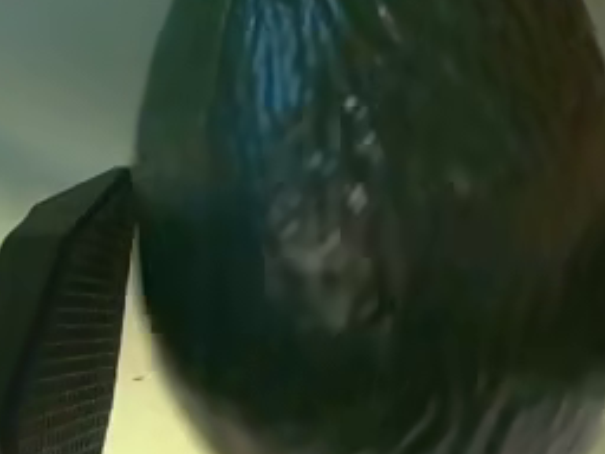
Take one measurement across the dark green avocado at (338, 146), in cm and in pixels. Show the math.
Actual span ≈ 5.7 cm
Edges: (138, 204), (604, 71)
Span in pixels = √((604 − 138)² + (204 − 71)²) = 485 px
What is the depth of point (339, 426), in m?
0.10
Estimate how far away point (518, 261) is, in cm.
9.6
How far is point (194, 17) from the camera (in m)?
0.11
